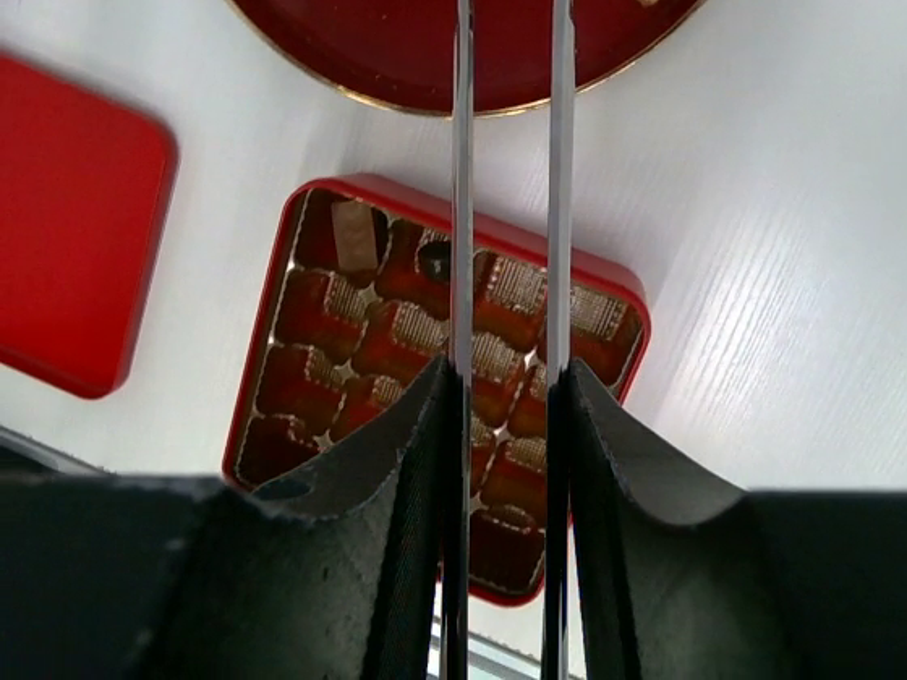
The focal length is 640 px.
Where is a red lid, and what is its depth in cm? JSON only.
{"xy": [88, 165], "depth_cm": 36.7}
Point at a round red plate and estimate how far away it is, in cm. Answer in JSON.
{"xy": [368, 28], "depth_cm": 32.6}
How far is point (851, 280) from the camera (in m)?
0.32
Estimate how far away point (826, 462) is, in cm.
34.8
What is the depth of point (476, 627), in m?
0.41
